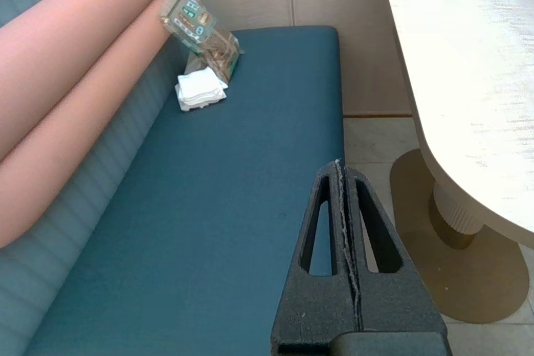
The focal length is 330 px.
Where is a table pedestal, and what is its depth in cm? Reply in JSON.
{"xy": [469, 262], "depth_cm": 108.9}
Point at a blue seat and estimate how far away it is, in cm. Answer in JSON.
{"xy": [171, 290], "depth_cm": 61.8}
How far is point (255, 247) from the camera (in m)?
0.668
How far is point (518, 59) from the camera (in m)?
0.480
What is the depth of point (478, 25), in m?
0.562
